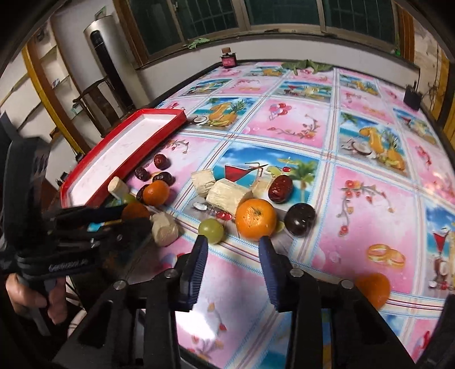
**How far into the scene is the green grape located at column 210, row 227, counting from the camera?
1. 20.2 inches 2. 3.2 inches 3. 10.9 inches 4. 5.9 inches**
4.

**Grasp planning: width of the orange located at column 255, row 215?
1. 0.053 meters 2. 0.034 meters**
2.

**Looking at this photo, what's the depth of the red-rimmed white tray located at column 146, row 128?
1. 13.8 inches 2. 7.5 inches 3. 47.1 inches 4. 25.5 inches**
1.

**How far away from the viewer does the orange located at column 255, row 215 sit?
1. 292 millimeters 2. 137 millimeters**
2.

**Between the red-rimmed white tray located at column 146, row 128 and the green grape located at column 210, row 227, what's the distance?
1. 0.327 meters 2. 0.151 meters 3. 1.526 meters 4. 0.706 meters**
1.

